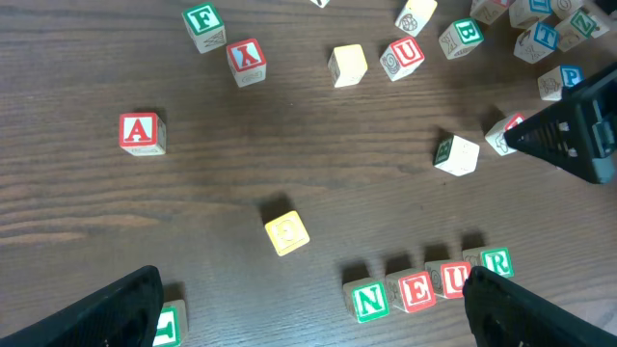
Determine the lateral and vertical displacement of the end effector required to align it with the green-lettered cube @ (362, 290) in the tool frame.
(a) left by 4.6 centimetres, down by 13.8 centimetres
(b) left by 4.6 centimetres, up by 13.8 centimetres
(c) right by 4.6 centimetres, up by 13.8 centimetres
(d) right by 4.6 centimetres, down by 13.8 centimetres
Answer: d
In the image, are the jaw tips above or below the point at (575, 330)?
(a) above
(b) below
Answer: a
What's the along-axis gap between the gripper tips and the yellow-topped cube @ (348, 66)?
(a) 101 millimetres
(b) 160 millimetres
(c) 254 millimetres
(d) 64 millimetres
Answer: c
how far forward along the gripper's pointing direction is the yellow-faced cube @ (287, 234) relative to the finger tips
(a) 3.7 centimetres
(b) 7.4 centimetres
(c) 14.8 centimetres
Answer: c
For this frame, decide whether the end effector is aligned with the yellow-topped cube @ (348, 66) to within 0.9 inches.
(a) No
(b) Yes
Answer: a
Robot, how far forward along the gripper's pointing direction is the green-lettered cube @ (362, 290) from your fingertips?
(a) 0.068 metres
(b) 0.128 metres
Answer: b
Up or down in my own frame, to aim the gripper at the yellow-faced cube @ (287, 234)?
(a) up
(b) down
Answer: b
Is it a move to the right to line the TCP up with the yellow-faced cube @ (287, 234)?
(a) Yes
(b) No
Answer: b
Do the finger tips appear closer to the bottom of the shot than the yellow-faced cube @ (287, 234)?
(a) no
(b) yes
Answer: b
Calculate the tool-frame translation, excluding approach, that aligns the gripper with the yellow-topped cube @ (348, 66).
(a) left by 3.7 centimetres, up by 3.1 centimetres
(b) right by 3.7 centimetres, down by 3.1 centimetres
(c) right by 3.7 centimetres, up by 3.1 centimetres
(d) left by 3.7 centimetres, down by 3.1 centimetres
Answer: c
